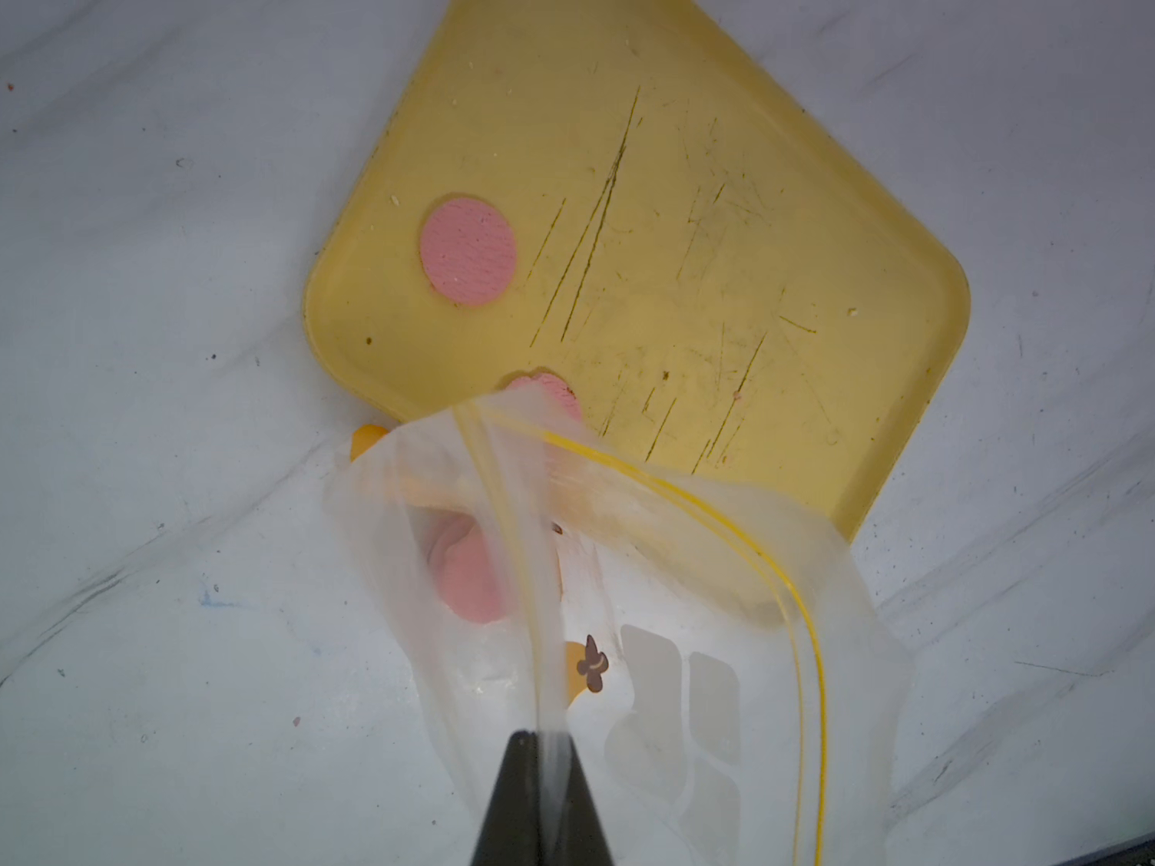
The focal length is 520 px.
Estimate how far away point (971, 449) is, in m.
0.32
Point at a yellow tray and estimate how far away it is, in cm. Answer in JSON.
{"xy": [739, 299], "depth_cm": 26.8}
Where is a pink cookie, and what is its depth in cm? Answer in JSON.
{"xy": [468, 241], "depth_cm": 23.1}
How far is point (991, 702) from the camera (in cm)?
35.9
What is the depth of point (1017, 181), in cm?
29.9
